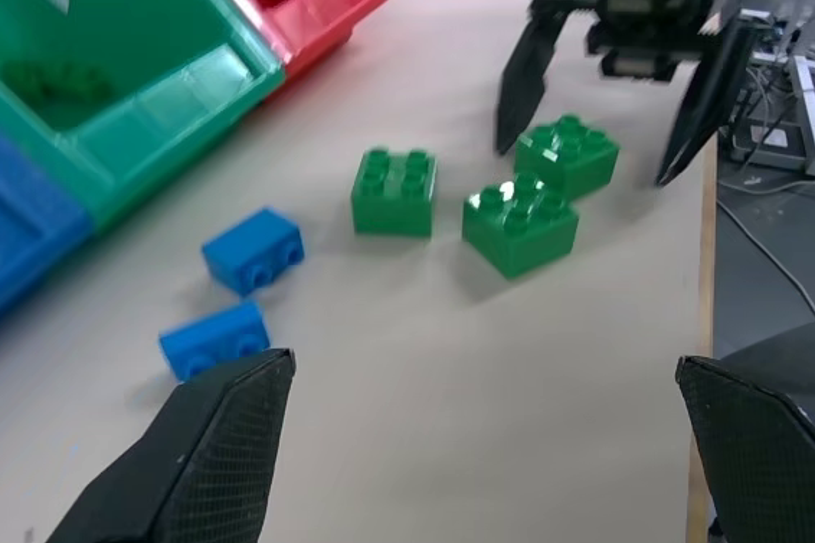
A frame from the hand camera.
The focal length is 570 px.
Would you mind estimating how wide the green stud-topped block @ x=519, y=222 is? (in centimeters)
Around 3.9 cm, I'd say.
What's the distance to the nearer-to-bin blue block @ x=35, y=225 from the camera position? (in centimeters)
17.7 cm or so.
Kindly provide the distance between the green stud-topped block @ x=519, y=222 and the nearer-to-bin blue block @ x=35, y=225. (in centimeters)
Straight line: 15.9 cm.
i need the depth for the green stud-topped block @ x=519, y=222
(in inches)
Close to 8.2 in.
